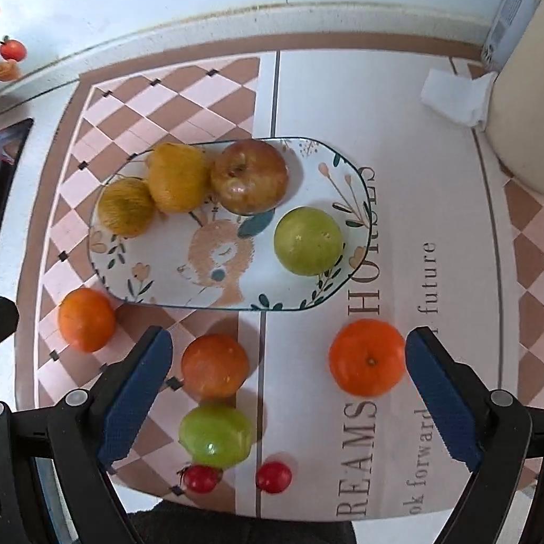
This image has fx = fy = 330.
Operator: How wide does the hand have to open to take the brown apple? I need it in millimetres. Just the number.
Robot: 60
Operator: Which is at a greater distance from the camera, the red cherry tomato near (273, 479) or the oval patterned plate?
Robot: oval patterned plate
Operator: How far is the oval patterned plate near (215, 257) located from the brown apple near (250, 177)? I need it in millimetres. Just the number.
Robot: 87
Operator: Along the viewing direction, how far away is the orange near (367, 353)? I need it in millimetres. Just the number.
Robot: 221
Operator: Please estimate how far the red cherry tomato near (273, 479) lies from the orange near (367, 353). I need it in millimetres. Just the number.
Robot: 138
